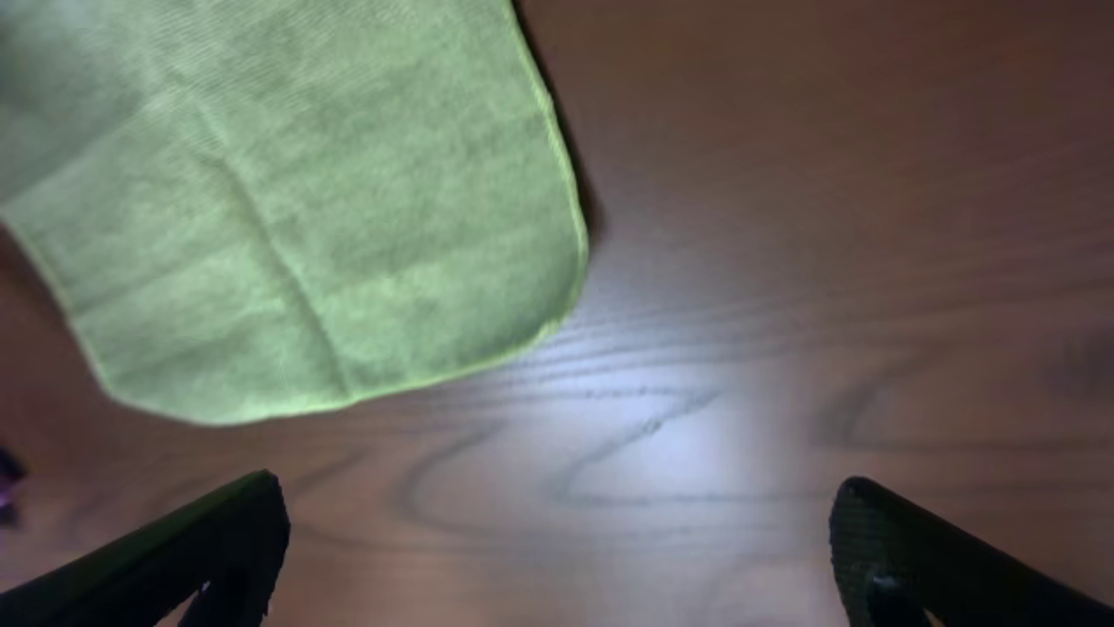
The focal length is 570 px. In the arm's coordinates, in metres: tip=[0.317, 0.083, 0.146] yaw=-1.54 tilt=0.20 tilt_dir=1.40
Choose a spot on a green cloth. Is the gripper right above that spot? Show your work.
Green cloth: pixel (291, 211)
Where the gripper would land: (628, 253)
Gap right in the picture ~ -0.159 m
Gap up in the picture ~ 0.011 m
Picture right, in the arm's axes = (cos(yaw), sin(yaw)) = (cos(-1.54), sin(-1.54)) = (0.031, -1.000)
Picture up, in the arm's axes = (-sin(yaw), cos(yaw)) = (1.000, 0.031)
Move = gap right * picture right + gap up * picture up = -0.159 * (0.031, -1.000) + 0.011 * (1.000, 0.031) = (0.006, 0.159) m
Goal = tip + move = (0.317, 0.083) + (0.006, 0.159) = (0.323, 0.242) m
Distance to move = sqrt(0.006**2 + 0.159**2) = 0.159 m
Lined up (within 0.02 m)? 0.159 >= 0.02, so no
